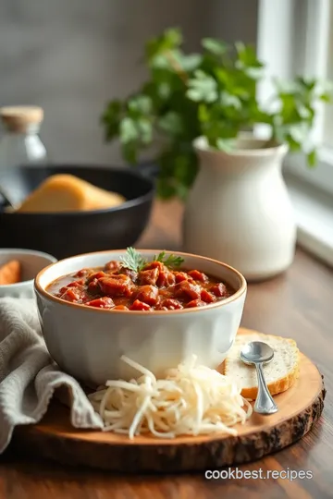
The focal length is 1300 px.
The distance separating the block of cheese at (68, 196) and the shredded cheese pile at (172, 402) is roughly 0.446 m.
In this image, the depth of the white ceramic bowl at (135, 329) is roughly 0.962 m.
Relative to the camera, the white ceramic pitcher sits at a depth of 1.312 m.
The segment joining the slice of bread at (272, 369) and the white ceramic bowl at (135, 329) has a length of 0.129 m.
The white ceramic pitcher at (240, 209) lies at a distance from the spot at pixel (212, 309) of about 0.354 m.
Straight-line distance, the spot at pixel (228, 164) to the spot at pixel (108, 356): 0.389 m.
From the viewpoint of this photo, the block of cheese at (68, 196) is 1.352 m away.
